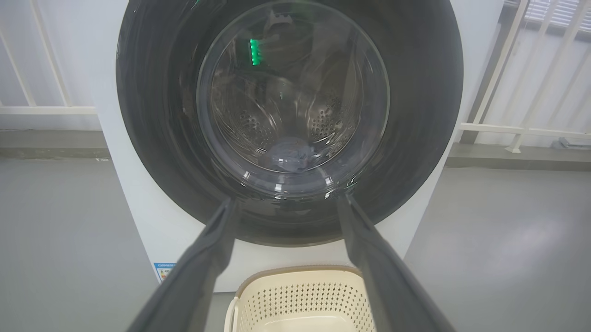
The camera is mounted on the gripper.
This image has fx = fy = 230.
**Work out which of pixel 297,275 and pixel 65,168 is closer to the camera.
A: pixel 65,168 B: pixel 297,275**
B

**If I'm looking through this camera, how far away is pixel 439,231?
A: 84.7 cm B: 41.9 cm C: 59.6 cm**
A

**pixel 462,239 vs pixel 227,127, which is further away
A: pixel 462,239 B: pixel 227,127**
A

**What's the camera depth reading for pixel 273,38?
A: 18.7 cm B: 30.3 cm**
B

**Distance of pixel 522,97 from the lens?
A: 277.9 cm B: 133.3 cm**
B

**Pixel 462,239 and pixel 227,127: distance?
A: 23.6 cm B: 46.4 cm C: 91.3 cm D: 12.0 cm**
C

